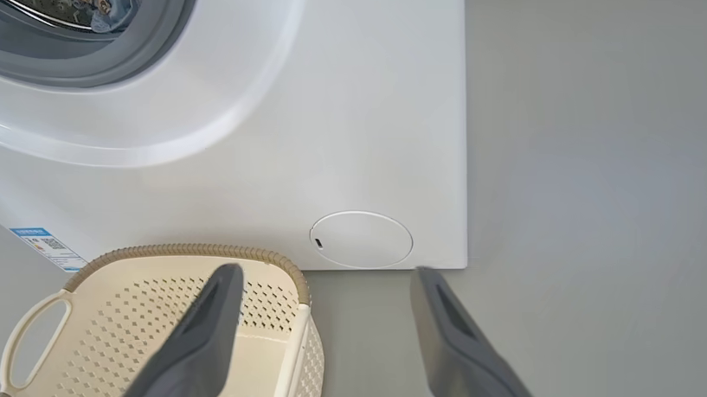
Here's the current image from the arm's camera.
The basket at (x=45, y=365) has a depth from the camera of 37.8 cm.
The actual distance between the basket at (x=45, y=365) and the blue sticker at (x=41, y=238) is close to 21.5 cm.
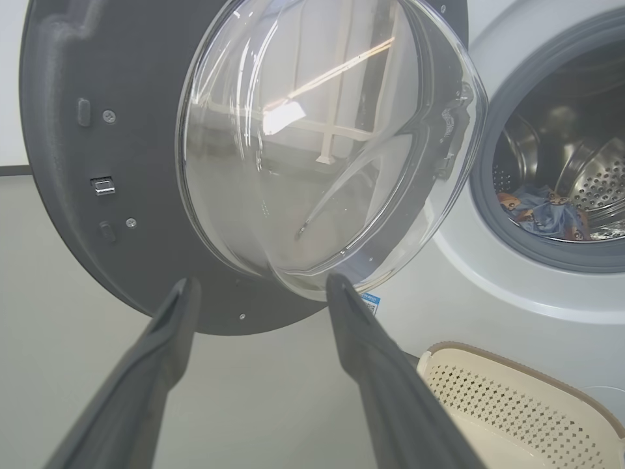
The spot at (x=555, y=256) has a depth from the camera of 50.6 cm.
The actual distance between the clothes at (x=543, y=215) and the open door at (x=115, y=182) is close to 63.3 cm.
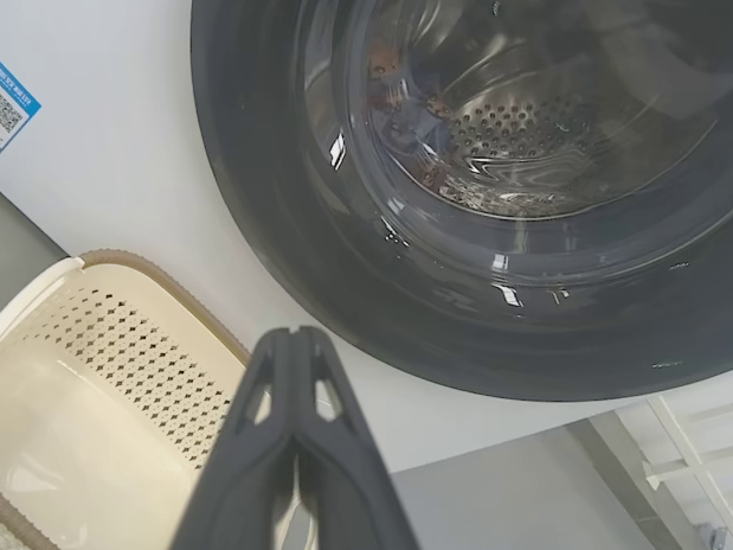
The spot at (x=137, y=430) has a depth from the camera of 54.4 cm.
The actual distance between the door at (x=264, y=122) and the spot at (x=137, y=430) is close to 33.3 cm.
